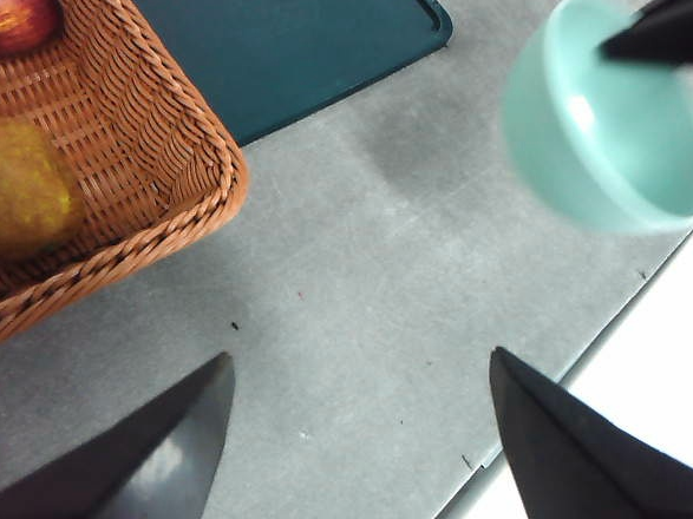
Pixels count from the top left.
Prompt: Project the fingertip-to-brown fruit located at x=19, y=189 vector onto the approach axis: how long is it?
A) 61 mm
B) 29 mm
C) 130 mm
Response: C

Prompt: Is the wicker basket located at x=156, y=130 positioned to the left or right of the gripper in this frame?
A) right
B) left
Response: B

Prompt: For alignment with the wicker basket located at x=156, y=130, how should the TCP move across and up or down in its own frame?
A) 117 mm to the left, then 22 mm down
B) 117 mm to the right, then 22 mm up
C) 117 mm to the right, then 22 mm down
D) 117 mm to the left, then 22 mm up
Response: D

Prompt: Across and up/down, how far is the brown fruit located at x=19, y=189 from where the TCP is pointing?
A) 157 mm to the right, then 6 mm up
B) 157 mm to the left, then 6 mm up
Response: B

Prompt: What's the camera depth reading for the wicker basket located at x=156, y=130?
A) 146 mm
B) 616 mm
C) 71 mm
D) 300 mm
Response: D

